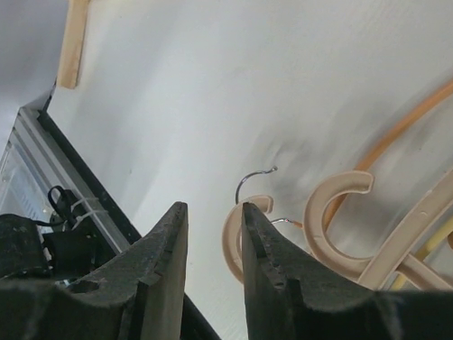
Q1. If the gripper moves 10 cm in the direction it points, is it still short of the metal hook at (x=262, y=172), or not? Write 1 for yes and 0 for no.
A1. 1

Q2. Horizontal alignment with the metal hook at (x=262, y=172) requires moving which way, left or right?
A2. right

